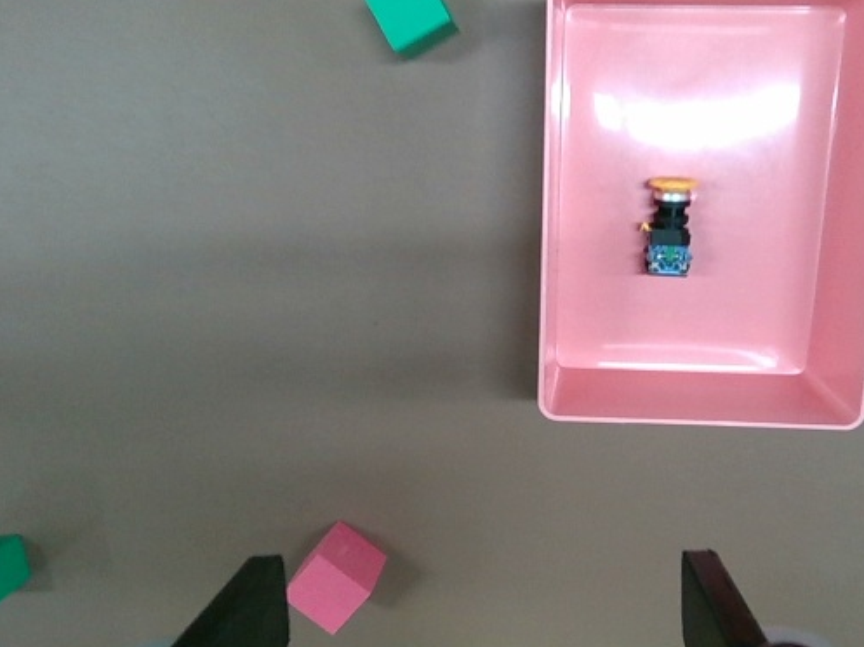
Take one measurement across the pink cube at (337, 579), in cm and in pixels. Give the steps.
Real size ≈ 6.3 cm
Edge pixels: (308, 556), (364, 600)
Size in the image = sqrt((364 - 308)^2 + (600 - 556)^2) = 71 px
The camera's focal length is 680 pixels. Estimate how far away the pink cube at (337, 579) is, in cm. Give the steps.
Distance from the camera = focal length * real size / size in the image = 680 * 6.3 / 71 = 60.3 cm
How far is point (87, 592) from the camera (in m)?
0.685
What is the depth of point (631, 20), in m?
0.522
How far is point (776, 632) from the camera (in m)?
0.646
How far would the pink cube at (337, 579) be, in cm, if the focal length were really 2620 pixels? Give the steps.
Distance from the camera = focal length * real size / size in the image = 2620 * 6.3 / 71 = 232.5 cm
